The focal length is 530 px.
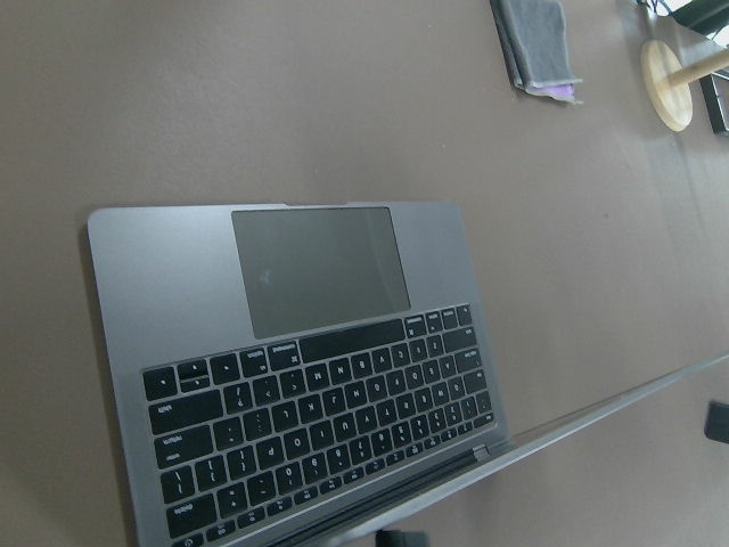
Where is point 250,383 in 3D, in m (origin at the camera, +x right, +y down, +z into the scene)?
(-0.072, 0.068, 0.332)

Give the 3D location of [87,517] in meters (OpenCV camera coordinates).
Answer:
(-0.144, 0.126, 0.274)

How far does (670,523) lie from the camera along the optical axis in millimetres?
612

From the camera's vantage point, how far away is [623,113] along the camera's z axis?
0.74 meters

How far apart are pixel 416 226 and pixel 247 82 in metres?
0.17

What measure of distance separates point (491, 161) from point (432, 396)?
0.840 ft

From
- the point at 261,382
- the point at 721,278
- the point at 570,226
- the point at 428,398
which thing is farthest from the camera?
the point at 721,278

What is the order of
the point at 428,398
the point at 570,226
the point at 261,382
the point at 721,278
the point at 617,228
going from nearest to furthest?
the point at 261,382 → the point at 428,398 → the point at 570,226 → the point at 617,228 → the point at 721,278

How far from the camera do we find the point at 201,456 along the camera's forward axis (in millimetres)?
305

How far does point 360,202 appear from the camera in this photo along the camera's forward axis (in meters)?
0.41

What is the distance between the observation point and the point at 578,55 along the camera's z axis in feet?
2.28

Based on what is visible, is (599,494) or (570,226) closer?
(599,494)

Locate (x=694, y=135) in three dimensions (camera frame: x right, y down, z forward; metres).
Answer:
(0.559, -0.239, 0.893)

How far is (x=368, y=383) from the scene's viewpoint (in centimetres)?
38.3

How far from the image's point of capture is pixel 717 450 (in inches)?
28.31

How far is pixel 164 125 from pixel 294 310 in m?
0.15

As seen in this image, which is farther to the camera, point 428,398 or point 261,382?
point 428,398

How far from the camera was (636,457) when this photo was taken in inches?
23.43

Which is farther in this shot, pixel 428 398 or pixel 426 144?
pixel 426 144

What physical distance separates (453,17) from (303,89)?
9.06 inches

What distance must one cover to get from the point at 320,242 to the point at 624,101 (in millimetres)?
590

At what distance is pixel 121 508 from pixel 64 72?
0.25 m

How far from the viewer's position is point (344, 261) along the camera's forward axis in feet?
1.29
